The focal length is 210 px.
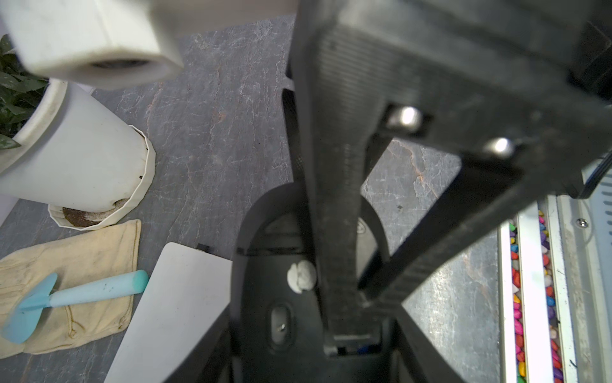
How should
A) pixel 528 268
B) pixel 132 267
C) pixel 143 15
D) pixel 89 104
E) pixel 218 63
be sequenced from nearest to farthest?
pixel 143 15, pixel 528 268, pixel 89 104, pixel 132 267, pixel 218 63

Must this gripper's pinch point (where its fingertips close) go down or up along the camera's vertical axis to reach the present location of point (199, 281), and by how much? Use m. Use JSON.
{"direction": "down", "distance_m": 0.054}

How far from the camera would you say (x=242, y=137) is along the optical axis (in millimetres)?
337

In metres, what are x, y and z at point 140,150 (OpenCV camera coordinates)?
(-0.252, -0.053, 0.321)

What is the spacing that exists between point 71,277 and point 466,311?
1.597 feet

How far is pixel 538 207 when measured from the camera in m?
0.250

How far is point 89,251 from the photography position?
0.984 feet

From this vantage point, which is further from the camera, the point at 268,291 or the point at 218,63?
the point at 218,63

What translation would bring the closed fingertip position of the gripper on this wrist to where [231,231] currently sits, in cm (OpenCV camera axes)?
(-10.3, 0.3, 19.1)

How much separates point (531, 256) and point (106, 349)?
500 mm

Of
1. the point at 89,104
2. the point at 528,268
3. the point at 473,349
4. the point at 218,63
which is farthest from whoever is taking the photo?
the point at 218,63

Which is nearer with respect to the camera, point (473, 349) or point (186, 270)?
point (473, 349)

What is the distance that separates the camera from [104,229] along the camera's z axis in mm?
309

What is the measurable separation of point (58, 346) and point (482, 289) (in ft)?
1.615

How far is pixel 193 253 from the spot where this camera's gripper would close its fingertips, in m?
0.232

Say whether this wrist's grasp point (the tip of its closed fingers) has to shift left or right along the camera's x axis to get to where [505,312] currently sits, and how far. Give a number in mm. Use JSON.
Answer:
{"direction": "right", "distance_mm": 201}

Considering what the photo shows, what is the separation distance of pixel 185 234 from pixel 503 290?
384mm

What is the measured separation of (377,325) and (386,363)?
0.017m

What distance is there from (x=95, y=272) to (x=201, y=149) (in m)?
0.207

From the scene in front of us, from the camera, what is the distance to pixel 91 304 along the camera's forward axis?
0.891ft

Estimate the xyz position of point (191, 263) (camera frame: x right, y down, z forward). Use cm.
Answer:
(-14.7, 8.7, 26.8)

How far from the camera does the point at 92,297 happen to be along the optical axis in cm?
25.4

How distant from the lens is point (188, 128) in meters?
0.359

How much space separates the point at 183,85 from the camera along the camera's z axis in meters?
0.398

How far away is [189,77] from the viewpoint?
15.82 inches

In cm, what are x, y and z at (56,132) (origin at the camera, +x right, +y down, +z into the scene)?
(-25.6, -5.3, 21.7)

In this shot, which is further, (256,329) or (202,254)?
(202,254)
